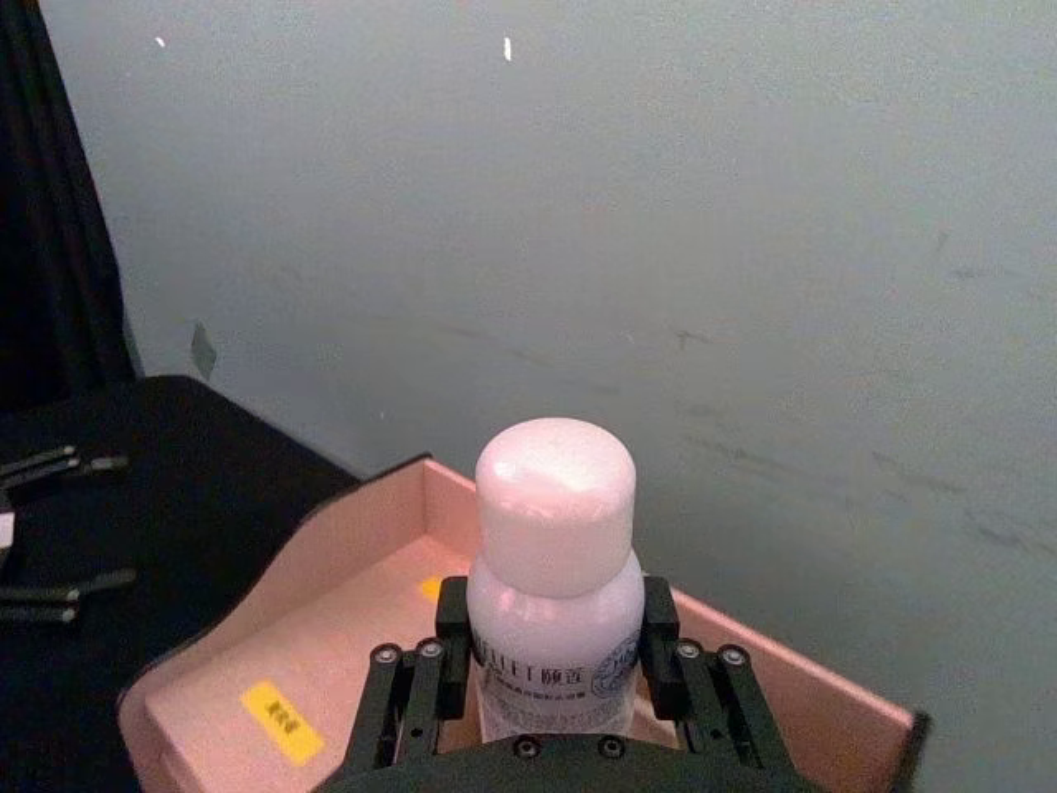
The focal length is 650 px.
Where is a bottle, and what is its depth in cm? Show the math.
Pixel: (555, 595)
Edges: (468, 582), (641, 572)
Apparent size = sqrt((641 - 468)^2 + (582 - 572)^2) = 173 px
True size ≈ 3.8 cm
Depth = focal length * true size / apparent size = 650 * 3.8 / 173 = 14.3 cm
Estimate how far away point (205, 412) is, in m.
0.74
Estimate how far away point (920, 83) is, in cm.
25.1
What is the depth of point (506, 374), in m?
0.46
